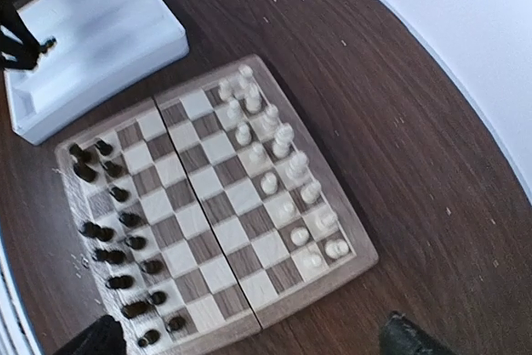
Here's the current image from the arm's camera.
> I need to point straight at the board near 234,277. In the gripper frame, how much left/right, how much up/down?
0.014 meters to the left, then 0.127 meters down
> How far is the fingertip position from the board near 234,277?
0.208 meters
